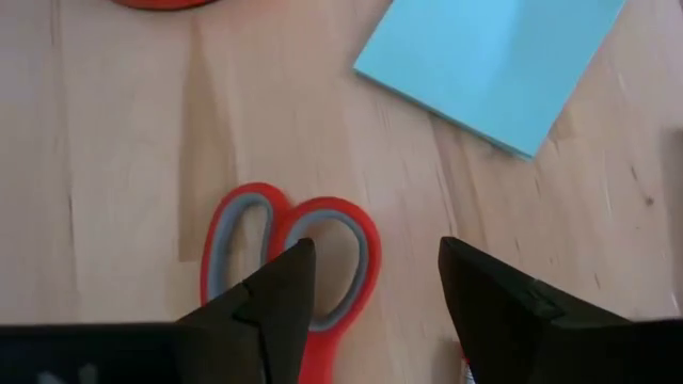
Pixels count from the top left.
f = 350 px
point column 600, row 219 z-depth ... 12.1 cm
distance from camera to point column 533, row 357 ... 6.2 cm
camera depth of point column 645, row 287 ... 11.7 cm
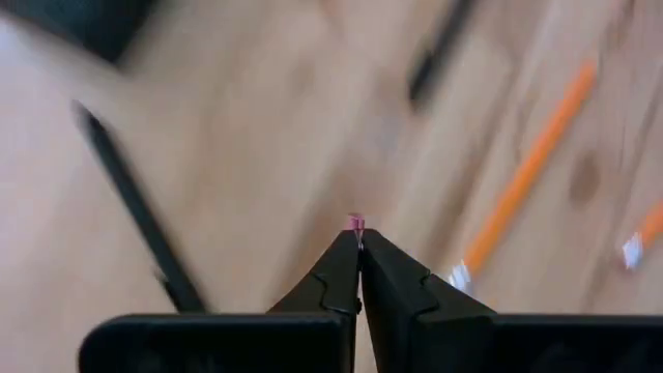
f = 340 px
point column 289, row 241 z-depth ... 19.5 cm
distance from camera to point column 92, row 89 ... 19.5 cm
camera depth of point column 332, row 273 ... 7.3 cm
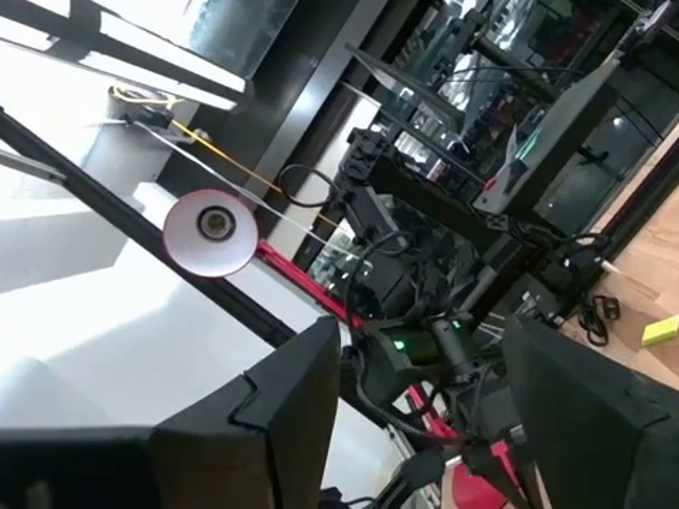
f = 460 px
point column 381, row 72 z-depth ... 109.5 cm
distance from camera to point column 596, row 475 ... 6.6 cm
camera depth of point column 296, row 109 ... 352.6 cm
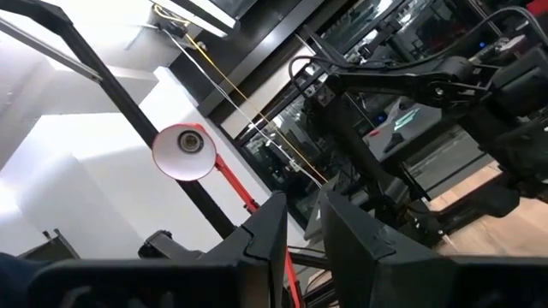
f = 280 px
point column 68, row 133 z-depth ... 291.2 cm
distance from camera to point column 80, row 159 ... 281.2 cm
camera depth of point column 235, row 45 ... 339.6 cm
